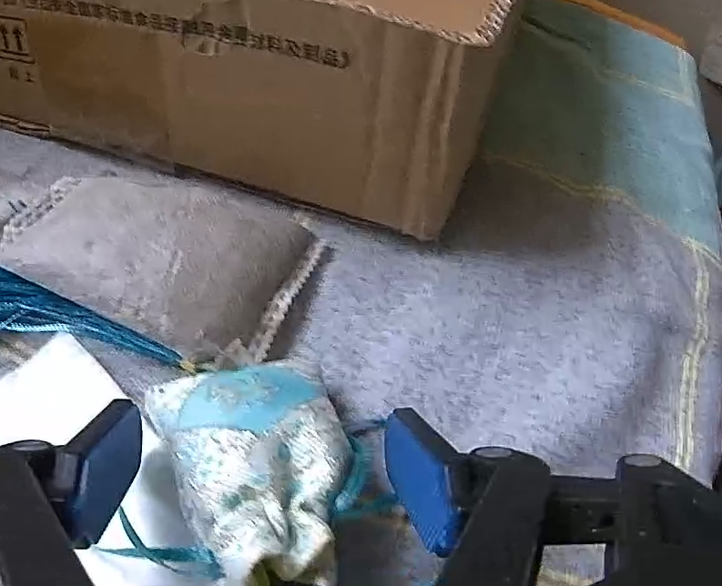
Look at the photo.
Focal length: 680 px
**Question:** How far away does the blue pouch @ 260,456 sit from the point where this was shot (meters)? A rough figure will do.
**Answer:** 0.12 m.

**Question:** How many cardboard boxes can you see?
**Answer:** There is one cardboard box.

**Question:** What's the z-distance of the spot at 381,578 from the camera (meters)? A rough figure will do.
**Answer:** The spot at 381,578 sits about 0.15 m away.

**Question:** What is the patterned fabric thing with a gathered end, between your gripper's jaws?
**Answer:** It is a small drawstring pouch or sachet.

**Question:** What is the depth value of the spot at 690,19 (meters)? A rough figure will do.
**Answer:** It's roughly 1.00 m from the lens.

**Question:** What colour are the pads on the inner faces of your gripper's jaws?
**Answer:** Dark blue

